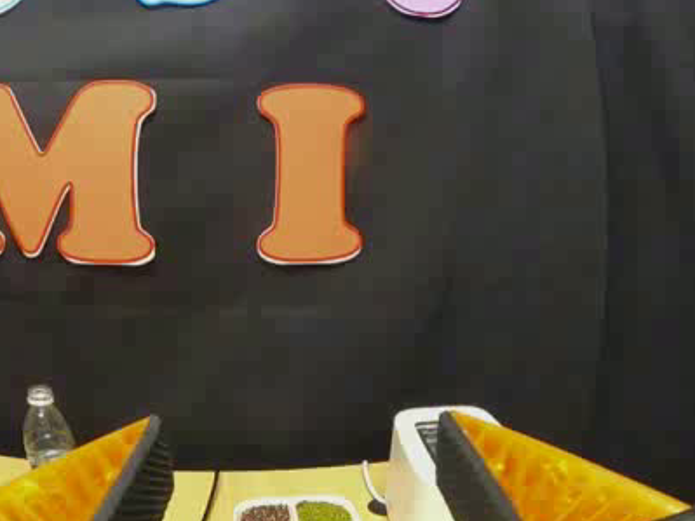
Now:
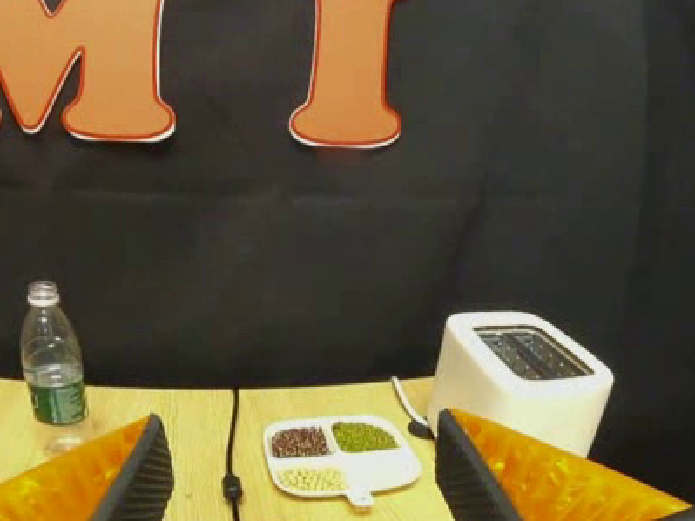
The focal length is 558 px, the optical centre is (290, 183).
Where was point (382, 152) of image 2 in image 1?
[344, 265]
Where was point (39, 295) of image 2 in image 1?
[37, 397]
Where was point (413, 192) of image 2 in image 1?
[376, 298]
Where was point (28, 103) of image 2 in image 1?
[27, 231]
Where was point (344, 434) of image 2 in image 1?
[305, 511]
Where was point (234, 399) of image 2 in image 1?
[214, 480]
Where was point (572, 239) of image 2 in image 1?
[537, 328]
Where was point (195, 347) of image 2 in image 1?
[180, 434]
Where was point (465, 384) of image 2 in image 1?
[397, 475]
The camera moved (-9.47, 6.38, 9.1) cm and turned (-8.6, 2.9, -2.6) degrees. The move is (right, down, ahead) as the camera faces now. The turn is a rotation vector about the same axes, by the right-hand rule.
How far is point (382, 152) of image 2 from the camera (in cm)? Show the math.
Same point in image 1: (344, 265)
Lens distortion: too large to triangulate
Depth: about 79.5 cm
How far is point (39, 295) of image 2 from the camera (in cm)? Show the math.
Same point in image 1: (37, 397)
Lens distortion: too large to triangulate
Depth: about 50.1 cm
